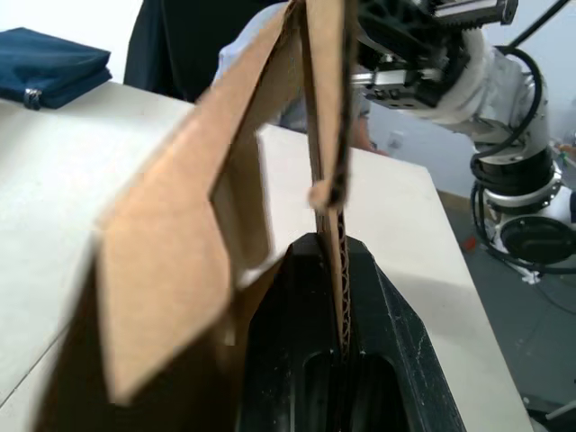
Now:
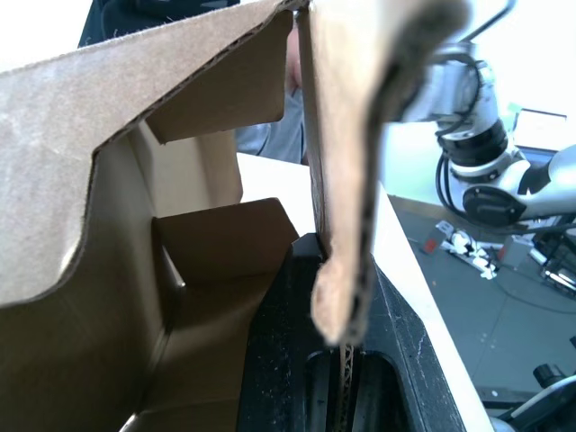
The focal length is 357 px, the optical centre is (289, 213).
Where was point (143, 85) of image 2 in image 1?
moved
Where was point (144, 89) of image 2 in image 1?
moved
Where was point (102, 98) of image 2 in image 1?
moved
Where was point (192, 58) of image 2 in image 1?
moved
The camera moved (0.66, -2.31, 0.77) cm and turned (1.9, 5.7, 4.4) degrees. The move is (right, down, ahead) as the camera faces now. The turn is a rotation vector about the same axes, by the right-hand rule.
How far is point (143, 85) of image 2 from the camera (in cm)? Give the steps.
Same point in image 1: it moved, so can't triangulate
Estimated depth ≈ 5.2 cm
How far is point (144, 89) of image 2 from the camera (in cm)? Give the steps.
Same point in image 1: it moved, so can't triangulate
Estimated depth ≈ 5.2 cm
